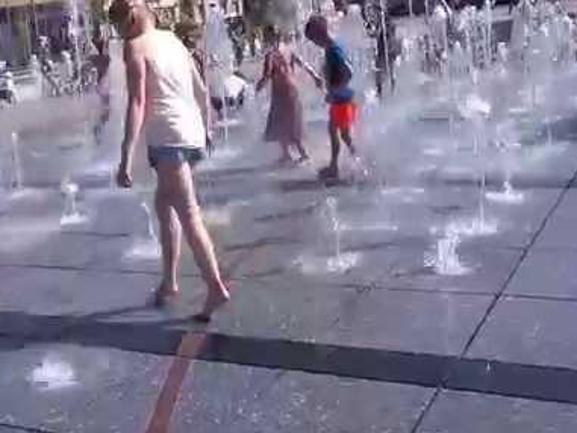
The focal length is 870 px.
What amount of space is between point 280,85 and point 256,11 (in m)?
48.2

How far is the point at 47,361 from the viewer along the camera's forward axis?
411 centimetres

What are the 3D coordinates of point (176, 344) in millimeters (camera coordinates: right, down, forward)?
(-538, 614, 4164)

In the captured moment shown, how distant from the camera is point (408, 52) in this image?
18.5 m

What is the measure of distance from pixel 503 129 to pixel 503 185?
2.59m

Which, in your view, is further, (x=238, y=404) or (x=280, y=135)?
(x=280, y=135)

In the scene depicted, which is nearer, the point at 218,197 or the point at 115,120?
the point at 218,197

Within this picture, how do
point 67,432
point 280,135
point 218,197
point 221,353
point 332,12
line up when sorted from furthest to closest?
point 332,12, point 280,135, point 218,197, point 221,353, point 67,432

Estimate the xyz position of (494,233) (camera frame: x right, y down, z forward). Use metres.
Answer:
(1.28, 0.11, 5.45)

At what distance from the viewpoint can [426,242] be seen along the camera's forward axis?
17.7ft

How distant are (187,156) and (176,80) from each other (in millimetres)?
387

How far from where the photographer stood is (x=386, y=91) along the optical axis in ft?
42.1

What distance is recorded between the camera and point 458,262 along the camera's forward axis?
16.3 feet

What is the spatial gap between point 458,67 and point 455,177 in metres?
9.71

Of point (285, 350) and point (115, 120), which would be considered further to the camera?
point (115, 120)

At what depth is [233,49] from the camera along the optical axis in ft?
78.8

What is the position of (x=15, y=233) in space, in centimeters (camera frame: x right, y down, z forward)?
(-210, 13, 662)

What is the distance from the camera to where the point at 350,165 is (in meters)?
7.91

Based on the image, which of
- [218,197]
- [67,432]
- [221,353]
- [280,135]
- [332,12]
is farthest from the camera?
[332,12]

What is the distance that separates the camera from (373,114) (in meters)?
11.1

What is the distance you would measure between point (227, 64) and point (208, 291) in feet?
53.0

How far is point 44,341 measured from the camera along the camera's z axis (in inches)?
172

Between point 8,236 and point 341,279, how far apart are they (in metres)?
2.95
